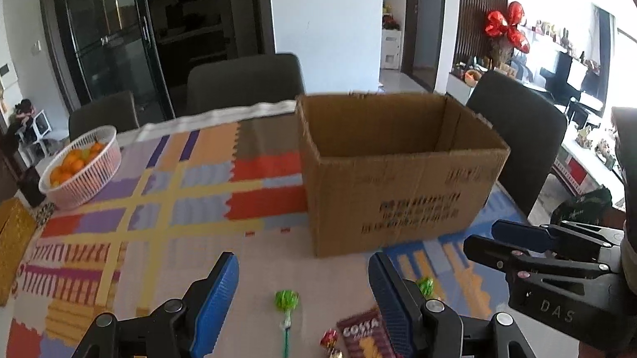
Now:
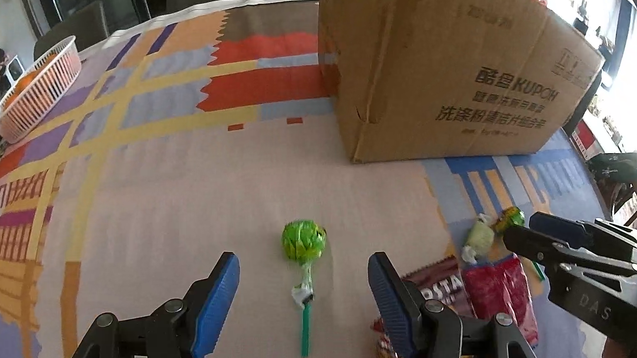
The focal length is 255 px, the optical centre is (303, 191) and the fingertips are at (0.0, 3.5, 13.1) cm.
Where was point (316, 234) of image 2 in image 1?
[292, 295]
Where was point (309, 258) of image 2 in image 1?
[289, 308]
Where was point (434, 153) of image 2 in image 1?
[372, 246]
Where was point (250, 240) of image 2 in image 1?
[258, 300]
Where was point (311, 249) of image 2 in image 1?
[290, 303]
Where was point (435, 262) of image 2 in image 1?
[363, 312]
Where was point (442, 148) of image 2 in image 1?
[377, 243]
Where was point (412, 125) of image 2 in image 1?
[347, 236]
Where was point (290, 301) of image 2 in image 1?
[277, 331]
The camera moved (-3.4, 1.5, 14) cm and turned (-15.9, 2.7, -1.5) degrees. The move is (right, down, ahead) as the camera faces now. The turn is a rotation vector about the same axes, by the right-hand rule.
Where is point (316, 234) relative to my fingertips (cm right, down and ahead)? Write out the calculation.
In image 1: (292, 295)
Lens distortion: small
Without the rotation = (292, 295) rotated by (15.9, -2.7, 1.5) degrees = (279, 219)
Parallax in x = 279 - 316 = -37 px
Pixels from centre = 279 - 303 = -24 px
Depth = (focal length * move right - pixels from centre * move ahead) / parallax = (255 * (-3.4) - (-24) * 14) / (-37) = (-867 - (-336)) / (-37) = -531 / (-37) = 14.4 cm
Right of the camera = (x - centre x) * depth / focal length = (316 - 303) * 14.4 / 255 = 0.7 cm
Down from the camera = (y - centre y) * depth / focal length = (234 - 191) * 14.4 / 255 = 2.4 cm
Offset = (right, down, depth) - fingertips = (0.7, 2.4, 14.4) - (0.0, 3.5, 13.1) = (0.7, -1.1, 1.3) cm
Is that point where the fingertips would close? no
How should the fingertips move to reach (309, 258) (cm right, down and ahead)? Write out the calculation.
In image 1: (289, 308)
Lens distortion: too large to triangulate
Depth by eye: about 13.7 cm
Right of the camera = (x - centre x) * depth / focal length = (309 - 303) * 13.7 / 255 = 0.3 cm
Down from the camera = (y - centre y) * depth / focal length = (258 - 191) * 13.7 / 255 = 3.6 cm
Offset = (right, down, depth) - fingertips = (0.3, 3.6, 13.7) - (0.0, 3.5, 13.1) = (0.3, 0.1, 0.6) cm
Is that point where the fingertips would close? maybe
